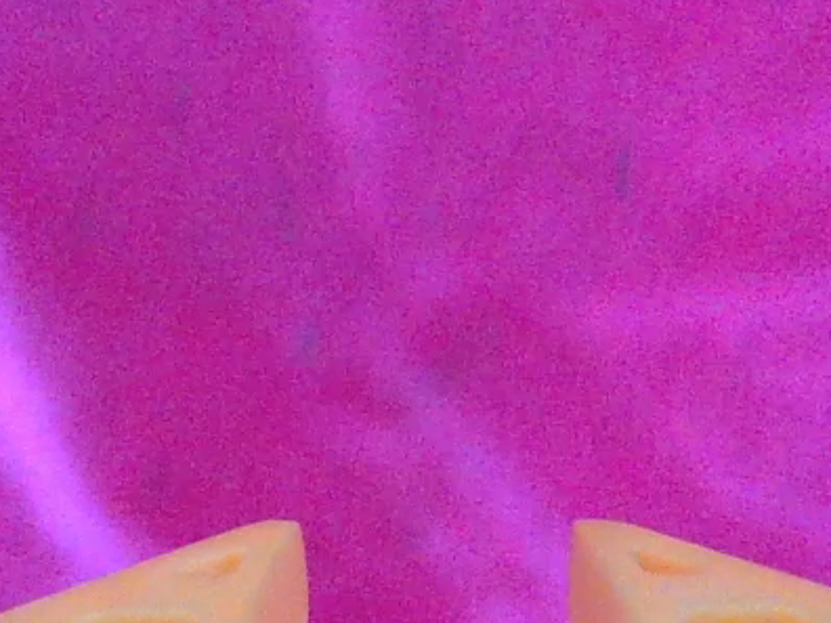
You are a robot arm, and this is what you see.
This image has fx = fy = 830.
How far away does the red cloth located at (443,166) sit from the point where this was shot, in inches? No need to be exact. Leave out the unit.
5

